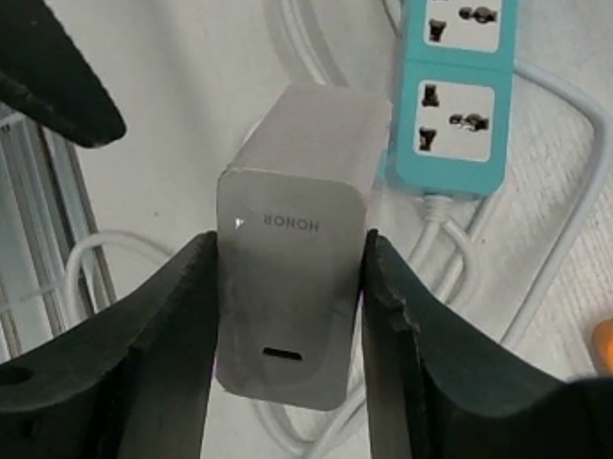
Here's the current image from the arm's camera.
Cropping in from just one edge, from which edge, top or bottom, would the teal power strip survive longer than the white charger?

bottom

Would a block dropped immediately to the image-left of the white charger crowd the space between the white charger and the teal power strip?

no

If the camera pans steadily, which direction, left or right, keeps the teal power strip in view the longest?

right

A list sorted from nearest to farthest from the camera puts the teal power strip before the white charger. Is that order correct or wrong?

wrong

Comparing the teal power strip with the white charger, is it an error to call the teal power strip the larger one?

no

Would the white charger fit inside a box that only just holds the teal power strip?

yes

